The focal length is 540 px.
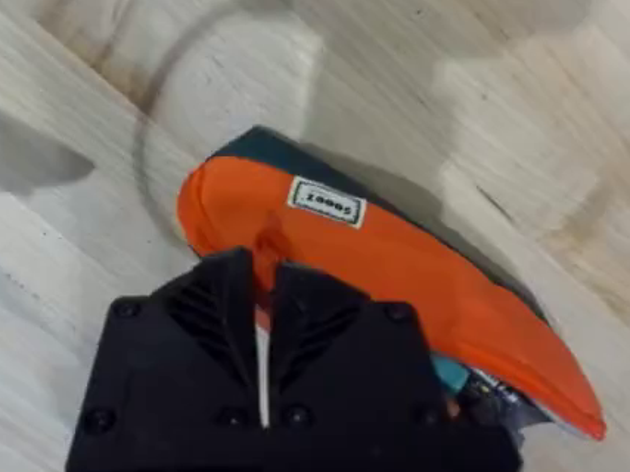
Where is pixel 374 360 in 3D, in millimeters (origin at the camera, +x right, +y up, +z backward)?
(13, -29, -126)

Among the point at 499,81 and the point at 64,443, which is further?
the point at 64,443

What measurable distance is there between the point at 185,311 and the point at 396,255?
0.437ft

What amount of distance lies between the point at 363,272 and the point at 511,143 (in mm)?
115

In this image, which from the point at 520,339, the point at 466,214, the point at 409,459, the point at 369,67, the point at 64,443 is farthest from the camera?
the point at 64,443

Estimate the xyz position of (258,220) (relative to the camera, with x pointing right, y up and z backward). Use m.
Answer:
(-0.025, 0.007, -0.241)

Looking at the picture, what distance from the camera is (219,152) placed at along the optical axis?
279mm

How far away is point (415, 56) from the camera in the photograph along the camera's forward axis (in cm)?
27.7

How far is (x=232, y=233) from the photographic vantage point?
23.4 cm

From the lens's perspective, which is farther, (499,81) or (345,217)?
(499,81)

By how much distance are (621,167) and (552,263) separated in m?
0.061

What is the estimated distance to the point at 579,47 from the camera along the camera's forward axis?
0.911 feet

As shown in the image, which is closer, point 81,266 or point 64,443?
point 81,266

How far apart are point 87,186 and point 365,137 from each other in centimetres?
15.9

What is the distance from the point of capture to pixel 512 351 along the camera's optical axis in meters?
0.244

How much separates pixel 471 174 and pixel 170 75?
0.553 feet

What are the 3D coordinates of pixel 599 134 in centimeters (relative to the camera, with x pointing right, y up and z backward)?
(14.5, 5.2, -29.2)

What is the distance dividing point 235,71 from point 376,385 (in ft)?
0.675

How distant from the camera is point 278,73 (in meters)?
0.279

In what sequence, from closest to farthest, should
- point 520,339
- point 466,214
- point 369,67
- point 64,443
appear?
1. point 520,339
2. point 369,67
3. point 466,214
4. point 64,443

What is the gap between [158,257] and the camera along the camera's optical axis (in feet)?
1.030

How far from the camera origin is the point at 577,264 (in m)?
0.317

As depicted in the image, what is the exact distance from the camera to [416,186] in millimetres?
301
